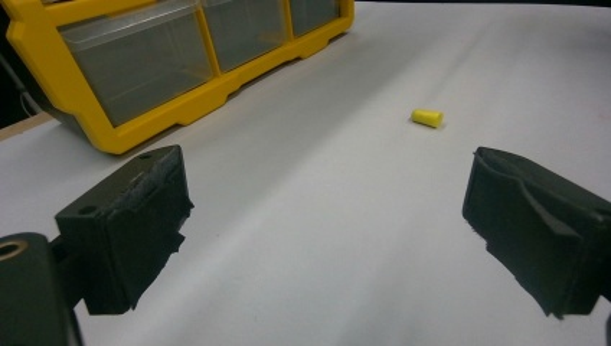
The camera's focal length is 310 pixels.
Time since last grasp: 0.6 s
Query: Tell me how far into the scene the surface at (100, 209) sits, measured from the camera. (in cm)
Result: The surface at (100, 209) sits about 6.5 cm away.
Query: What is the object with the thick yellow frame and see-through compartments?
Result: A storage organizer
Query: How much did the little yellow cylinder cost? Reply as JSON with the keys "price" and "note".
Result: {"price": null, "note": "The price can't be told from the photo."}
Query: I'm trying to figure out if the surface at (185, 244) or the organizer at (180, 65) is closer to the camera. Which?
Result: Going with the surface at (185, 244).
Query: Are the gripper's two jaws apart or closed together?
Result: The two jaws are apart, with a wide gap between them.
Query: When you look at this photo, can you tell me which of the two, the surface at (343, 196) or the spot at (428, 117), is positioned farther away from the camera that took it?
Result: Farther: the spot at (428, 117)
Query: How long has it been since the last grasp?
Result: 0.6 s
